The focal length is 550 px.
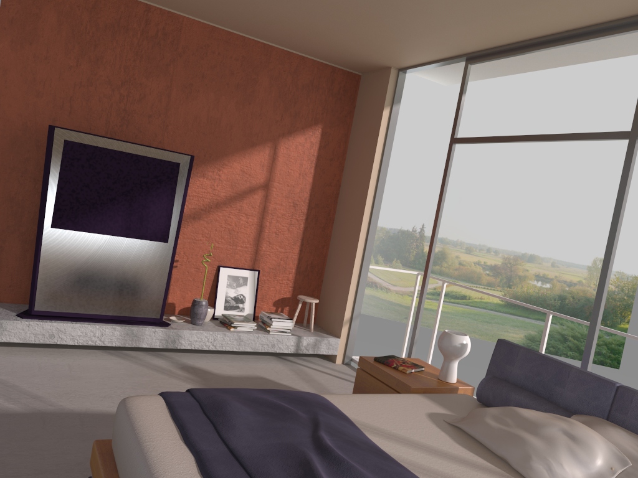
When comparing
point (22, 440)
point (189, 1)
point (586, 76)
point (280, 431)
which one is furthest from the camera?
point (586, 76)

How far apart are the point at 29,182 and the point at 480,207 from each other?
19.3 metres

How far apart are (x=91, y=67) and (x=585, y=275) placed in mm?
20574

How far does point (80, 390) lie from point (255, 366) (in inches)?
67.1

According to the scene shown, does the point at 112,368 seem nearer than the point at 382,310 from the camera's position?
Yes

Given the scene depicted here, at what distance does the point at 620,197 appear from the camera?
136 inches

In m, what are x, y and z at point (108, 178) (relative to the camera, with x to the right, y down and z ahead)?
(-1.80, -0.51, 4.71)

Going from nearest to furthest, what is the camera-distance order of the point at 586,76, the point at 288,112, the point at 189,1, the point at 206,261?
1. the point at 189,1
2. the point at 206,261
3. the point at 288,112
4. the point at 586,76

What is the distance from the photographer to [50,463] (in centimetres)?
292

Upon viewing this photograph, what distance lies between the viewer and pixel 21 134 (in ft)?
15.5

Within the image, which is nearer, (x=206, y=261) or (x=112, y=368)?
(x=112, y=368)

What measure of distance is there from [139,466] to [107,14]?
4.23 m

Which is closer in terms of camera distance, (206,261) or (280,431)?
(280,431)

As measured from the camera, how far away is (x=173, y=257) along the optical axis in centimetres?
504

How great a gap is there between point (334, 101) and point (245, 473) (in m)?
4.73

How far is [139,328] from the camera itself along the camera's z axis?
484 centimetres

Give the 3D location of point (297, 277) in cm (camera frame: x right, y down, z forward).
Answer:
(-24, 43, 616)

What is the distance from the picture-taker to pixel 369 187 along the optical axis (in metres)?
5.76

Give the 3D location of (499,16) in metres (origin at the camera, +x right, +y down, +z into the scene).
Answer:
(1.28, -1.59, 3.93)

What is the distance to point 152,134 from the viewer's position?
17.2 feet

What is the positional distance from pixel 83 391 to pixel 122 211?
1.58 m

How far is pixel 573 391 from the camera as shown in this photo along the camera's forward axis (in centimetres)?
308

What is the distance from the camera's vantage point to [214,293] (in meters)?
5.73
